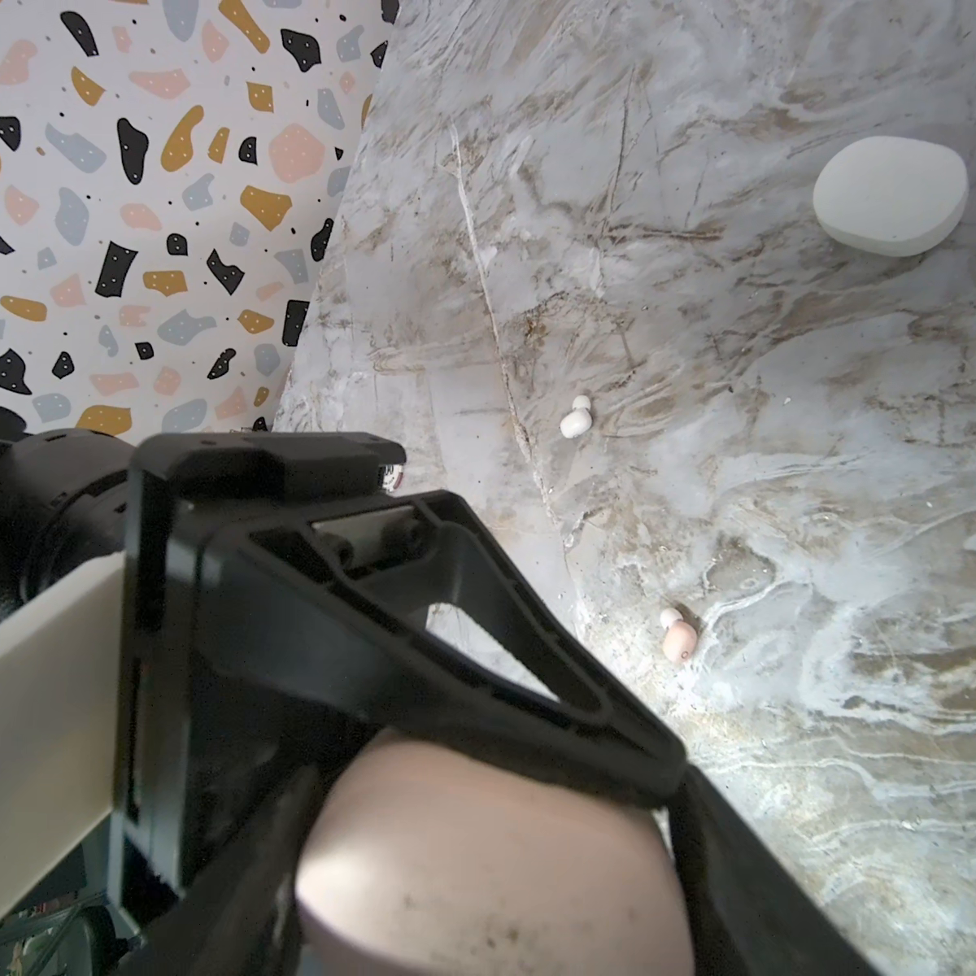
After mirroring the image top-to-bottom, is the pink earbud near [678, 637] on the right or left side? right
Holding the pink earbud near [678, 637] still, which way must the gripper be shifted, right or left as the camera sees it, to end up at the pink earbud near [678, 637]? right
